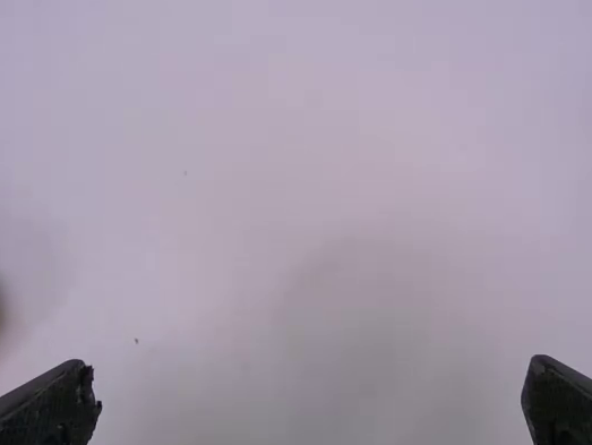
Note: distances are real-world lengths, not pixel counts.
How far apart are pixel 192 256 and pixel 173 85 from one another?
72 millimetres

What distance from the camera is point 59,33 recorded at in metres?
0.184

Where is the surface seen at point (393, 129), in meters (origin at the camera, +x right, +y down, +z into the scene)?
(0.041, -0.039, 0.184)

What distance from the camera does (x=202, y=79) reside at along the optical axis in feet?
0.600

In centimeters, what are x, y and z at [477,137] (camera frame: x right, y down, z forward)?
(7.7, -3.6, 18.6)

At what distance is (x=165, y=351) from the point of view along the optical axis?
0.154 meters

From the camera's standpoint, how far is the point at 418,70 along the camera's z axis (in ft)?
0.632

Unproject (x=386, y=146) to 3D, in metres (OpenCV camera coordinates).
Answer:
(0.037, -0.031, 0.181)

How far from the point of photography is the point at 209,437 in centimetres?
14.7

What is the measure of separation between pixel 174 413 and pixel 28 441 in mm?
78

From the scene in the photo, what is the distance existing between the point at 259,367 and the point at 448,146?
0.380 ft

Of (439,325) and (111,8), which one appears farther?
(111,8)

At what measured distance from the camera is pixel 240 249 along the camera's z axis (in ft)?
0.542

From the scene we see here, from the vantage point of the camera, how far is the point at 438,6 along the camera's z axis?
203 mm

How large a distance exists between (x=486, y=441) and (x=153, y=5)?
0.217m

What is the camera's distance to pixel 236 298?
6.31 inches

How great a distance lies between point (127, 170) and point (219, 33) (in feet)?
0.234

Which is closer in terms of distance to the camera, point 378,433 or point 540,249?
point 378,433

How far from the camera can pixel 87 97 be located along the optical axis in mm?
177

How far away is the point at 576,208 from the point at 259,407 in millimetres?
149

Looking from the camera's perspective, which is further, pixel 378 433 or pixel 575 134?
pixel 575 134
